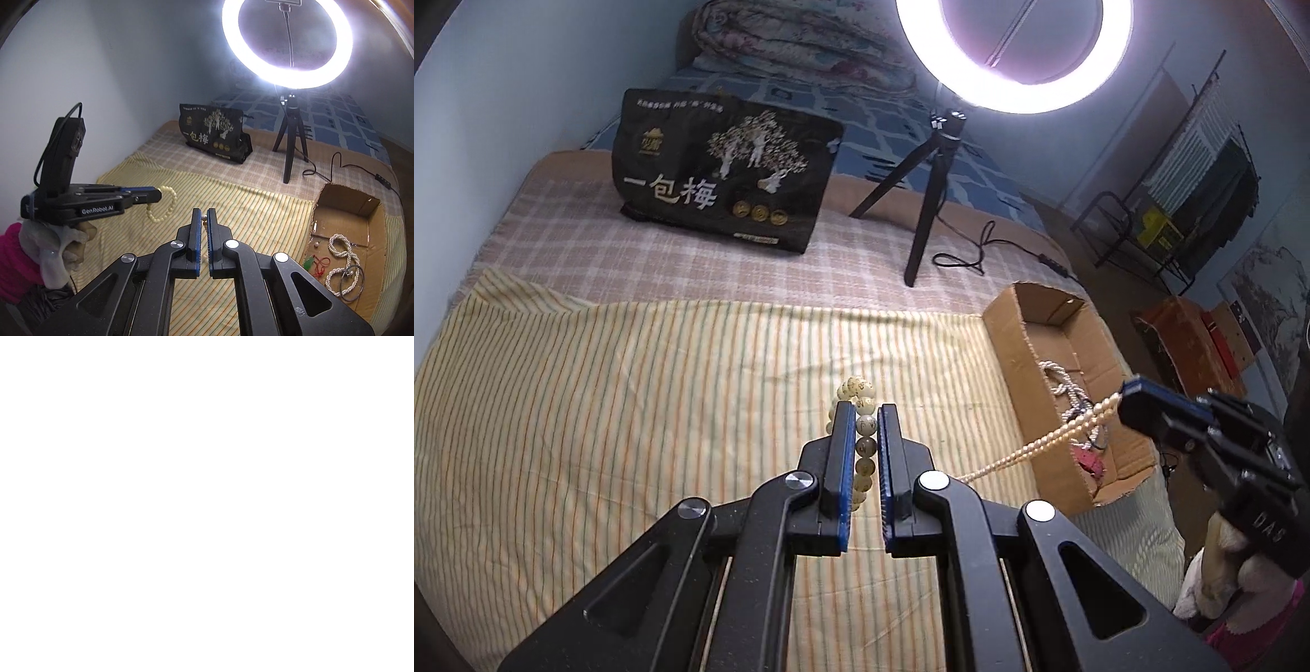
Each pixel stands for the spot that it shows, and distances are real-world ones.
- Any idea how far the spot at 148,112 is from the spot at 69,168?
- 54.5 centimetres
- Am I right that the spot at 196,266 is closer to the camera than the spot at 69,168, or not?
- yep
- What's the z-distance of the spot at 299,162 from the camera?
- 38.2 centimetres
